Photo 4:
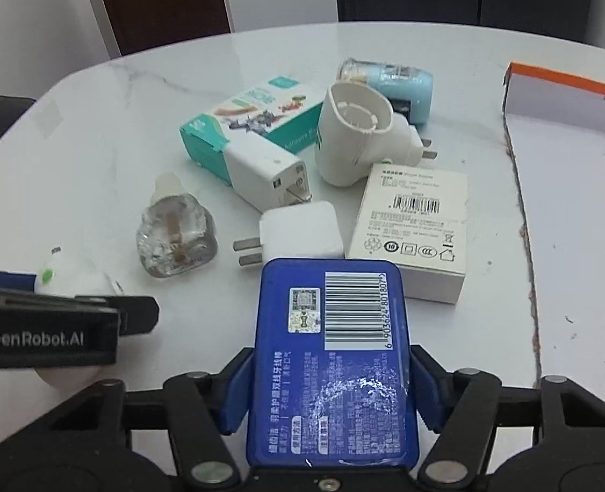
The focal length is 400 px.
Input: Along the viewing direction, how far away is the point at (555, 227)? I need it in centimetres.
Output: ~21.6 cm.
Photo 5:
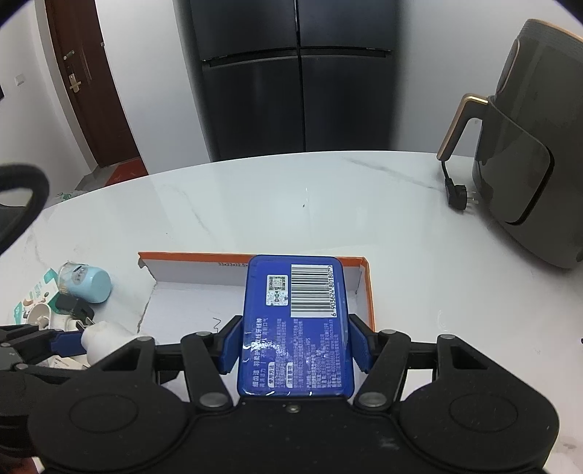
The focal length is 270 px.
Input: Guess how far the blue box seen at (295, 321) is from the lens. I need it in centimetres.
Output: ~12.5 cm.
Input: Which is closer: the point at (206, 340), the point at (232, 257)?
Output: The point at (206, 340).
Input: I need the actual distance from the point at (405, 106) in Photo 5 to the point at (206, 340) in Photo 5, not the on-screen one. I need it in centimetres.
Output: ~129.1 cm.
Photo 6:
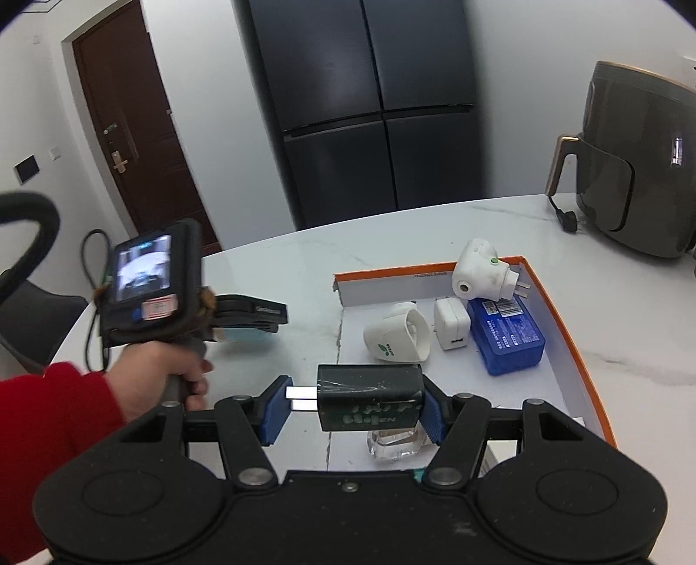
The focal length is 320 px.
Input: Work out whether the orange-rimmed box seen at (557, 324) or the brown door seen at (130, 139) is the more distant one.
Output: The brown door.
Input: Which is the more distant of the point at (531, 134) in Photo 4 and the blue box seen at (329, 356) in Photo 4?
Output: The point at (531, 134) in Photo 4.
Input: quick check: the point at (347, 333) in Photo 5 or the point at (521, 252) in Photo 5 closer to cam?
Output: The point at (347, 333) in Photo 5.
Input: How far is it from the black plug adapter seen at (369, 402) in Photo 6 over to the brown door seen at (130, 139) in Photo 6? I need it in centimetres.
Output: ~253.3 cm.
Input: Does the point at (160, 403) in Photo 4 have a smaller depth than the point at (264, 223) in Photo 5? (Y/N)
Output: Y.
